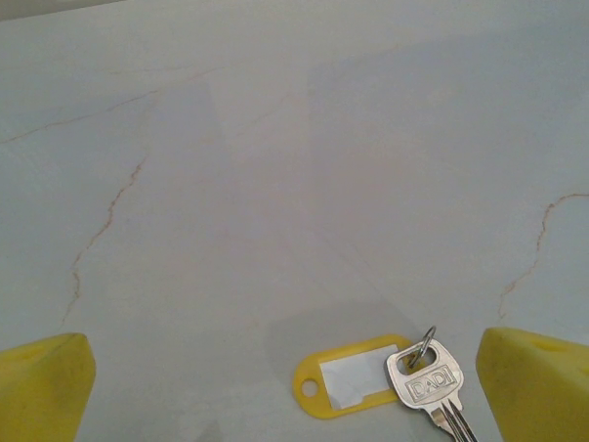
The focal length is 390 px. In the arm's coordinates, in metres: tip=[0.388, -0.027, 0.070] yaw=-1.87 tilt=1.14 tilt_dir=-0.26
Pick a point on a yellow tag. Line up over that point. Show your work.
Yellow tag: pixel (342, 380)
Spot straight below the gripper: (297, 402)
Offset right in the picture ~ 0.017 m
Offset up in the picture ~ 0.007 m
Picture right, in the arm's axes = (cos(yaw), sin(yaw)) = (cos(-1.87), sin(-1.87)) = (-0.295, -0.956)
Picture up, in the arm's axes = (-sin(yaw), cos(yaw)) = (0.956, -0.295)
Move = offset right * picture right + offset up * picture up = 0.017 * (-0.295, -0.956) + 0.007 * (0.956, -0.295) = (0.002, -0.018) m
Goal = tip + move = (0.388, -0.027) + (0.002, -0.018) = (0.390, -0.045) m
Distance to move = sqrt(0.002**2 + (-0.018)**2) = 0.018 m
Lined up before the move (within 0.02 m)? 0.018 < 0.02, so yes
